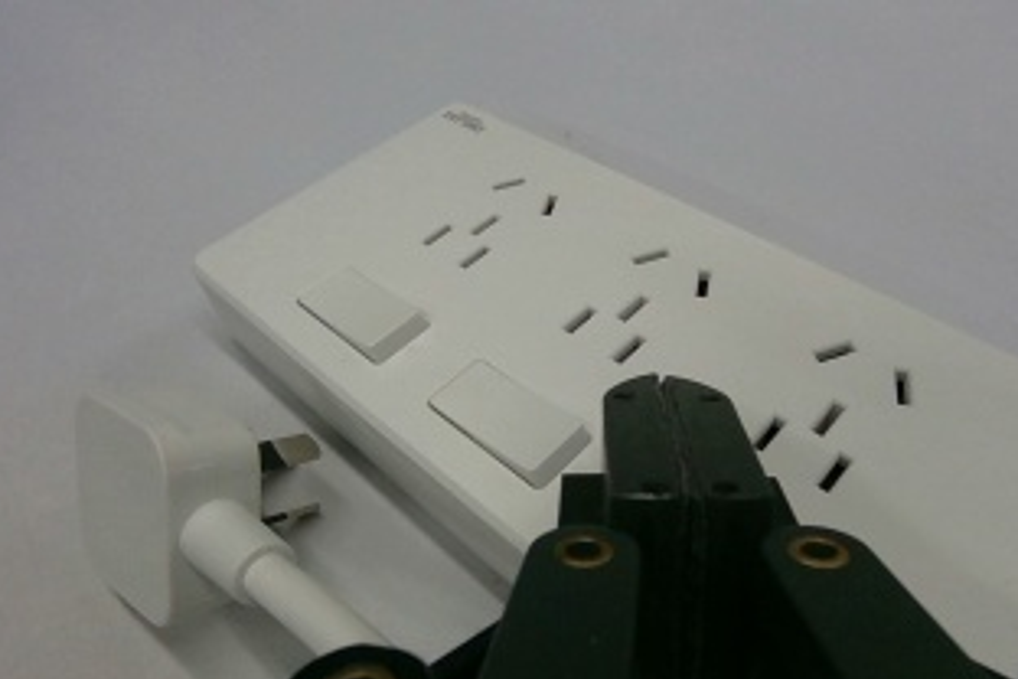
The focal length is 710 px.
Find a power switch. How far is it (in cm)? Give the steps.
Position in the image: (520, 429)
Edge pixels: (487, 451), (532, 392)
Apparent span = √((532 - 487)² + (451 - 392)²) = 74 px
Actual span ≈ 1.4 cm
Depth = focal length · actual span / apparent span = 710 · 1.4 / 74 = 13.4 cm
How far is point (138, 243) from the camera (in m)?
0.206
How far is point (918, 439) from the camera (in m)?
0.119
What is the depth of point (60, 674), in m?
0.127
